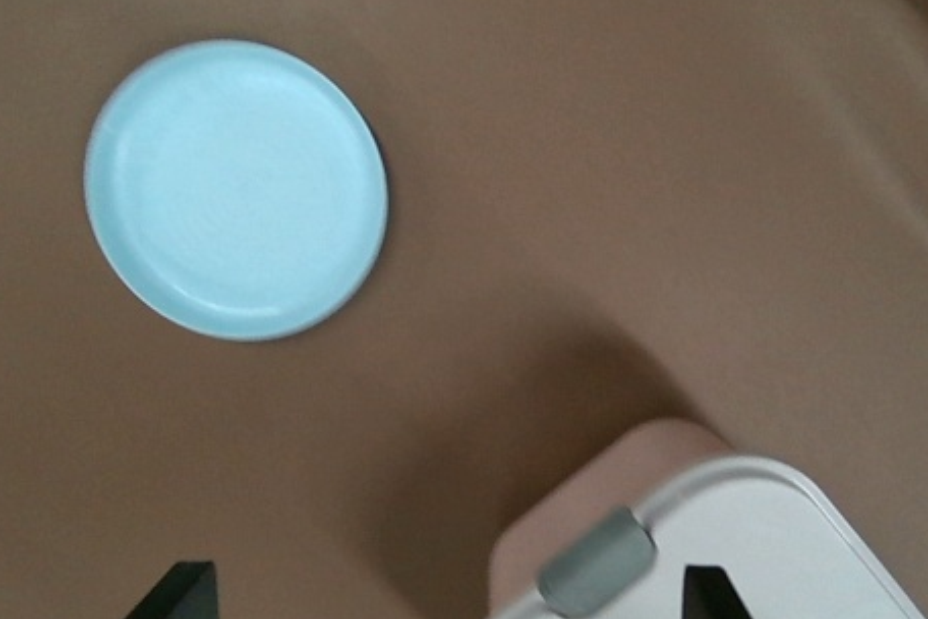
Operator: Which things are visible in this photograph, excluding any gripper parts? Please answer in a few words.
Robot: A light blue plate, a pink container with a white lid and grey clip, and a brown surface
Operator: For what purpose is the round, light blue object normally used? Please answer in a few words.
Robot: Serving or holding food
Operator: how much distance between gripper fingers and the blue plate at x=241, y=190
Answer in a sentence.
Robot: I'd put it at 40.3 centimeters.
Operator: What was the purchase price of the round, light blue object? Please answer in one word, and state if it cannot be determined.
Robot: Unknown
